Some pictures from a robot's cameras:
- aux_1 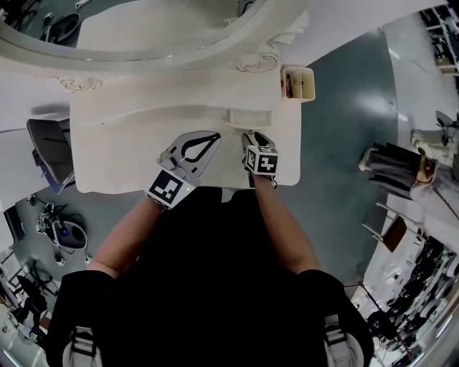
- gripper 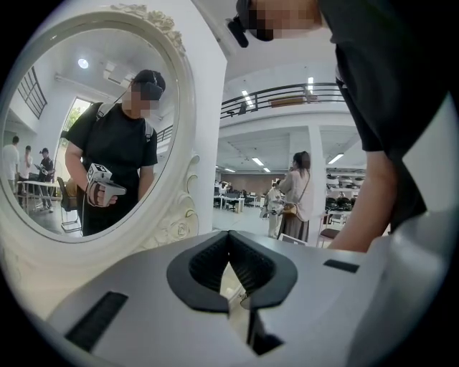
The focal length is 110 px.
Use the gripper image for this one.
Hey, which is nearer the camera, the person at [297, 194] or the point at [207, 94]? the point at [207, 94]
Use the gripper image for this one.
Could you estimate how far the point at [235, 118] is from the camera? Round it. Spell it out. two hundred fifty-six centimetres
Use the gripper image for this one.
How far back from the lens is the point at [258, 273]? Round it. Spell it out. six centimetres
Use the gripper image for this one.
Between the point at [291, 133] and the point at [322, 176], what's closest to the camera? the point at [322, 176]
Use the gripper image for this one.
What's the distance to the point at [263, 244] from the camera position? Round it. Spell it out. eight centimetres
